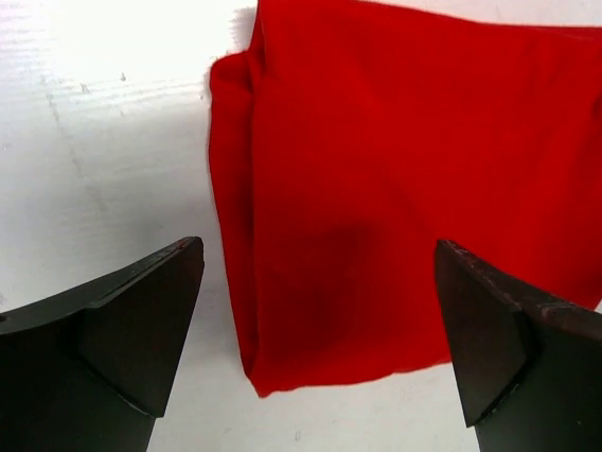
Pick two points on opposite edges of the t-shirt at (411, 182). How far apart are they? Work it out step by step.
Actual size ≈ 19.0 cm
Edges: (389, 374), (431, 13)
Size in pixels = √((431 − 389)² + (374 − 13)²) = 363 px
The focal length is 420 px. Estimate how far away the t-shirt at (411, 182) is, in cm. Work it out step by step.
Depth = focal length × actual size / size in pixels = 420 × 19.0 / 363 = 22.0 cm
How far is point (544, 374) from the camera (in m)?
0.072
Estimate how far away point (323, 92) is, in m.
0.193
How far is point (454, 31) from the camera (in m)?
0.210
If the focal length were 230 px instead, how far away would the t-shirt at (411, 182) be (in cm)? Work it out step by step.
Depth = focal length × actual size / size in pixels = 230 × 19.0 / 363 = 12.0 cm
